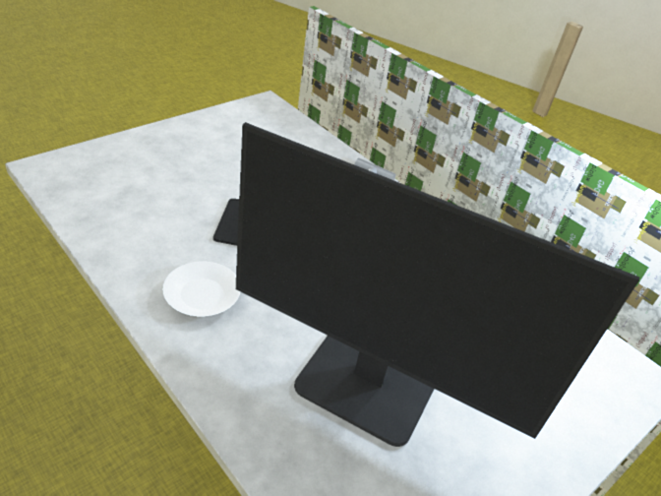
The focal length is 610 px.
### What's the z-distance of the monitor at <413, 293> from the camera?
0.917 m

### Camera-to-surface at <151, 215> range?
1.376 m

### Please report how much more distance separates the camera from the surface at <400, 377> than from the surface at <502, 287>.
0.278 m

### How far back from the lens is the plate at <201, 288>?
1.218 m

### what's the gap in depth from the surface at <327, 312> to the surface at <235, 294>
0.168 m

